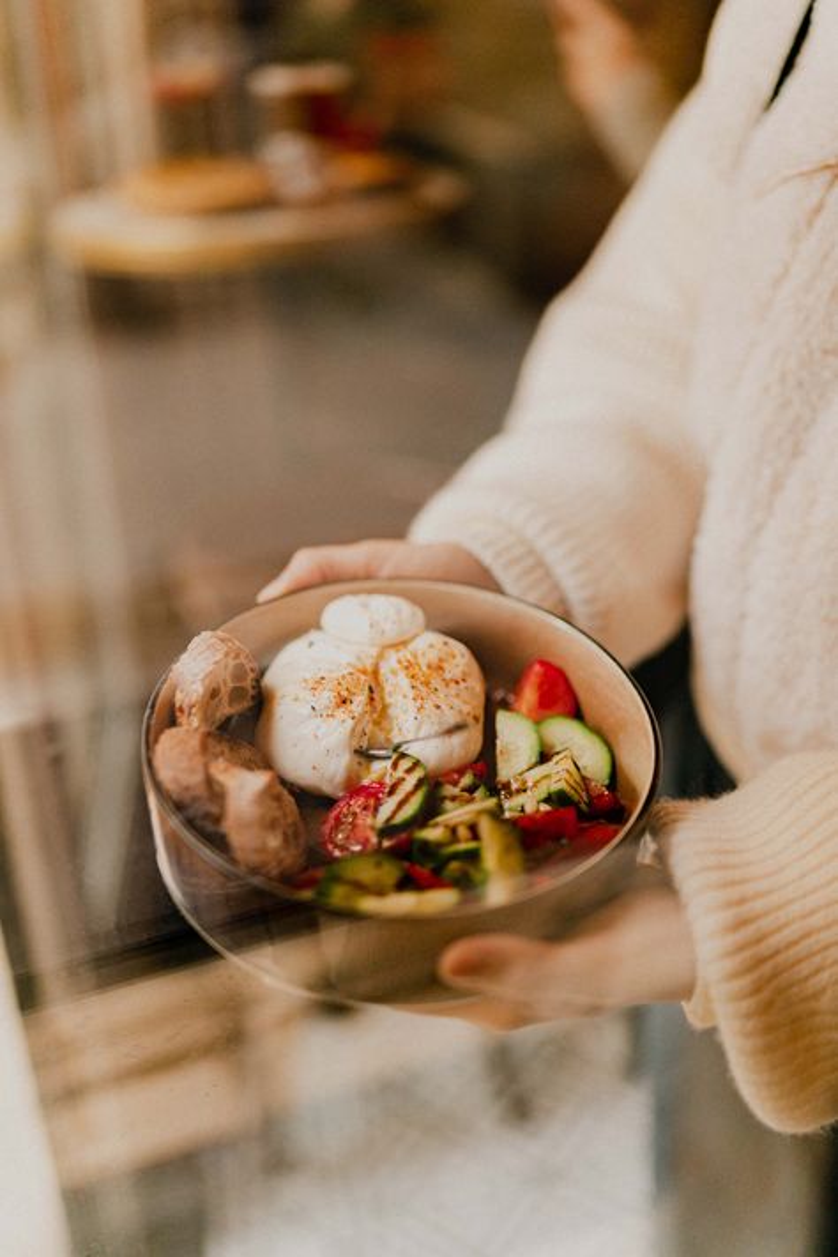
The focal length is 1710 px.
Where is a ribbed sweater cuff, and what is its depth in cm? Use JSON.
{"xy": [494, 552], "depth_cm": 79.9}
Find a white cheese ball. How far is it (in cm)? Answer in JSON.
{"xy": [368, 695], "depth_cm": 64.7}
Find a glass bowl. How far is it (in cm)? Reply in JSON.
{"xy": [407, 941], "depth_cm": 59.3}
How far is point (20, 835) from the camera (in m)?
0.768
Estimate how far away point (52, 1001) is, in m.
0.685
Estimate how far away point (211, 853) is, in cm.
60.9
